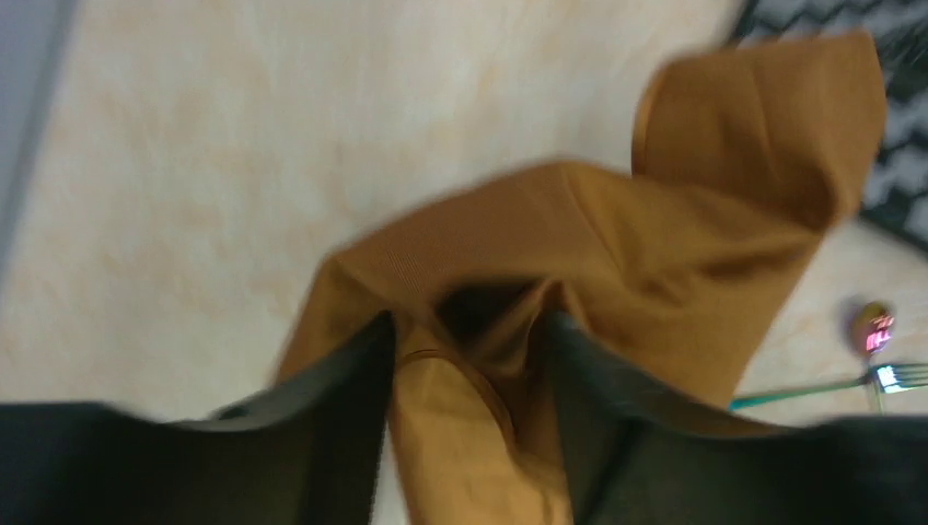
[INFO] the shiny teal utensil handle located at [772, 396] offset from the gripper tips along pointing direction: 10 cm.
[INFO] the shiny teal utensil handle located at [772, 396] lateral side relative to the gripper: Right.
